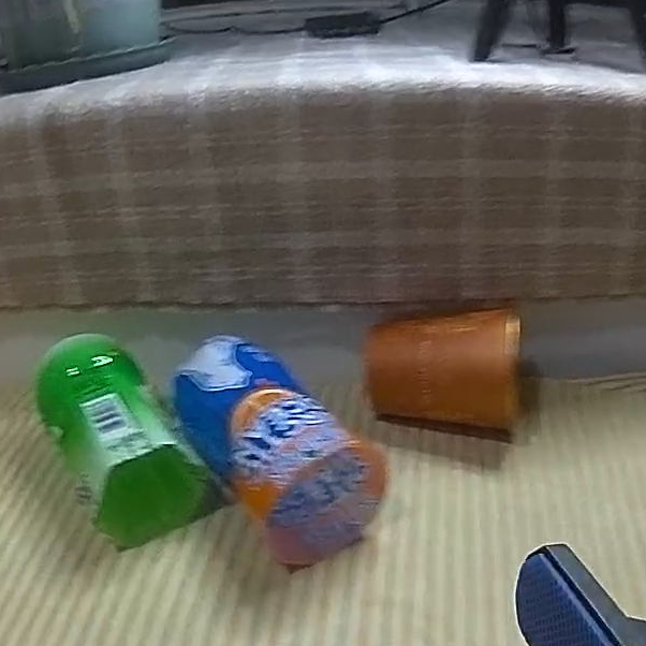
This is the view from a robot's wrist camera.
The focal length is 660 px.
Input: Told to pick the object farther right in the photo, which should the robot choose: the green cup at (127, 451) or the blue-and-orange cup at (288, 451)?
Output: the blue-and-orange cup
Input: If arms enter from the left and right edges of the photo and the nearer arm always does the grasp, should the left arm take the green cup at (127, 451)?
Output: yes
